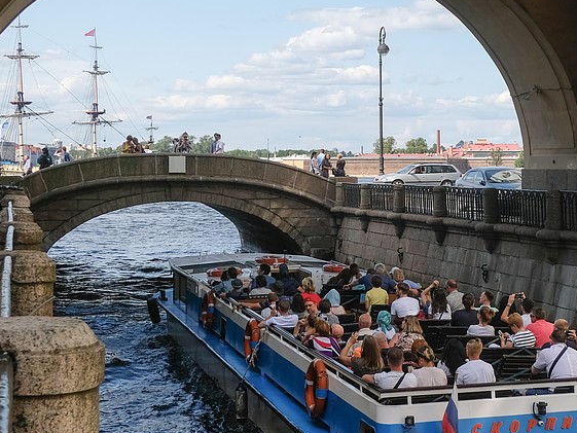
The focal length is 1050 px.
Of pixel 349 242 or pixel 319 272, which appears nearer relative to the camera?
pixel 319 272

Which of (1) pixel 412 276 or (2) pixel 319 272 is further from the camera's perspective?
(1) pixel 412 276

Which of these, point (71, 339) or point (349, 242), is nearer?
point (71, 339)

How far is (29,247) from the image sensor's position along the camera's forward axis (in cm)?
1001

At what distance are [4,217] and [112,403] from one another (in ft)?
13.2

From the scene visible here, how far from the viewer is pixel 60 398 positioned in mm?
3365

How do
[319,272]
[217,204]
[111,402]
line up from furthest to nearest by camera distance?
[217,204]
[319,272]
[111,402]

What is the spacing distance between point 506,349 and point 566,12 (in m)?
13.3

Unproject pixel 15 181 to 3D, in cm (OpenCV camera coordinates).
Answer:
(-805, -108, 3239)

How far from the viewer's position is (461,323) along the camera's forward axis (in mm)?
14715

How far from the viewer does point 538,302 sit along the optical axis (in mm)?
20619

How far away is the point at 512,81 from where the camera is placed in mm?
27014

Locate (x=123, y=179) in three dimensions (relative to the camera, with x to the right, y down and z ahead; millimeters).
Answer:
(-4725, -1100, 31161)

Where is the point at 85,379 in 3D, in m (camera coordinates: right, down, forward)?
(-0.62, 0.50, 3.42)

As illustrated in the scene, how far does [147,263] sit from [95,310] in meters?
12.8

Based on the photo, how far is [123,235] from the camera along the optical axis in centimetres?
5899

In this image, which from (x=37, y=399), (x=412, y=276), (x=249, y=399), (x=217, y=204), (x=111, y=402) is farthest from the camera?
(x=217, y=204)

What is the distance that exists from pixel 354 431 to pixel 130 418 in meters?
6.72

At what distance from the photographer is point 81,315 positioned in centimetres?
2671

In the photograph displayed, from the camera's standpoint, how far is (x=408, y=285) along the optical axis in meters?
17.5

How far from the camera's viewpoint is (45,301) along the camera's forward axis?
699cm

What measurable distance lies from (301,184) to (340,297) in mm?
13845

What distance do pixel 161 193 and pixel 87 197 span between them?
2.15m
